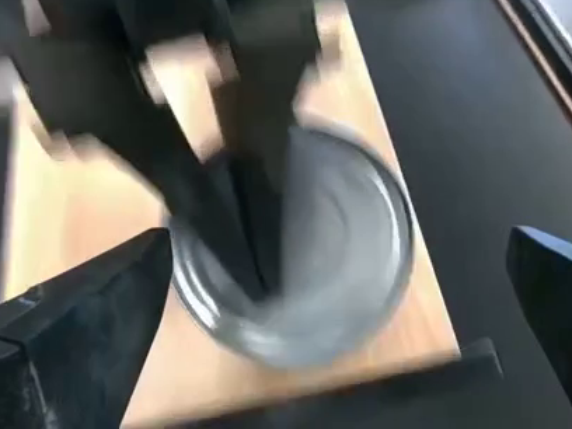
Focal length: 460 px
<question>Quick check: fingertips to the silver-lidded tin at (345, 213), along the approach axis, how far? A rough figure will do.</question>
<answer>approx. 6 cm</answer>
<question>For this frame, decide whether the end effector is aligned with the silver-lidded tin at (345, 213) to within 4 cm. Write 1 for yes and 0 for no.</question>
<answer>1</answer>
